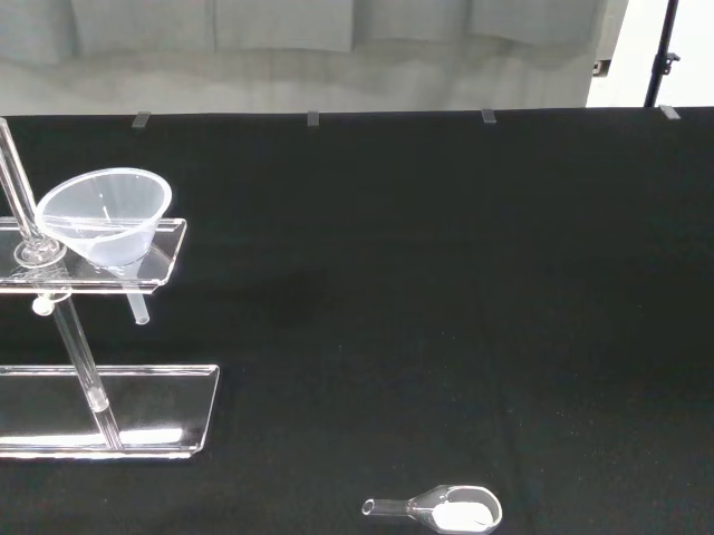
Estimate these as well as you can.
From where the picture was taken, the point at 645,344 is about 0.691 metres away.
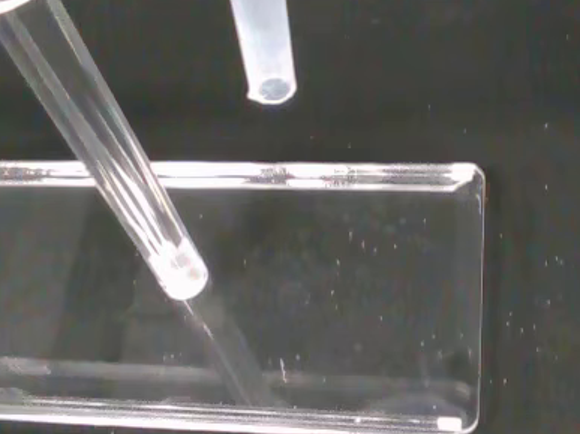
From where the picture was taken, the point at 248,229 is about 0.324 metres away.
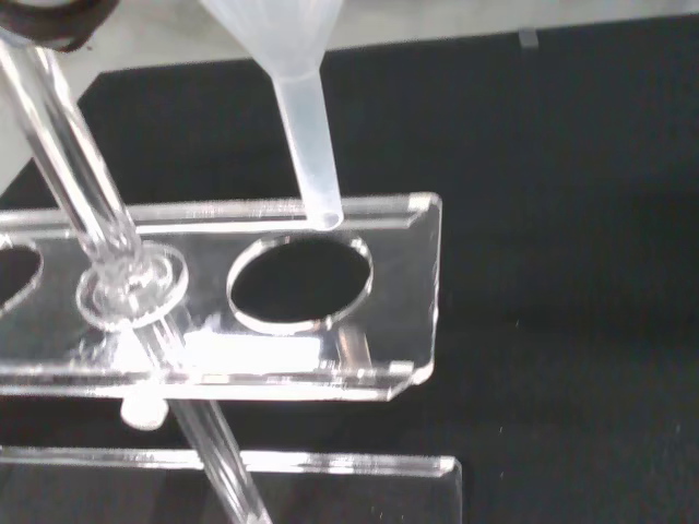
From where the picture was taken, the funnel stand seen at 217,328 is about 0.201 metres away.
